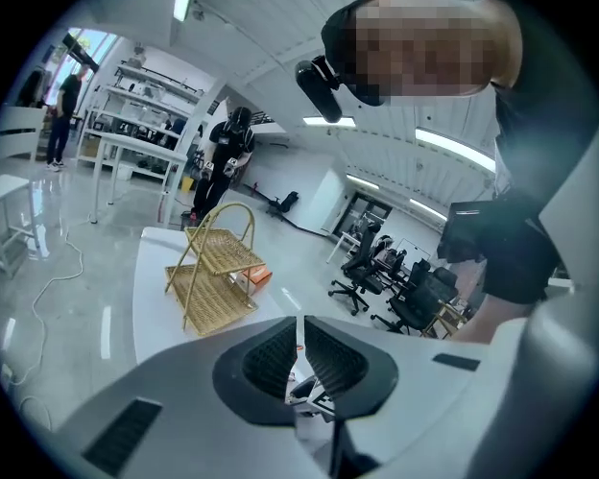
Q1. Estimate the camera's range to pixel column 300, row 177.
A1. approx. 4.76 metres

Q2. Quick one: depth of pixel column 369, row 200?
A2. approx. 4.62 metres

Q3. Who is nearer to the camera, pixel column 232, row 300 or pixel column 395, row 263?
A3. pixel column 232, row 300

Q4. How far off is pixel column 411, row 247 from whoever took this picture?
A4. approx. 3.79 metres

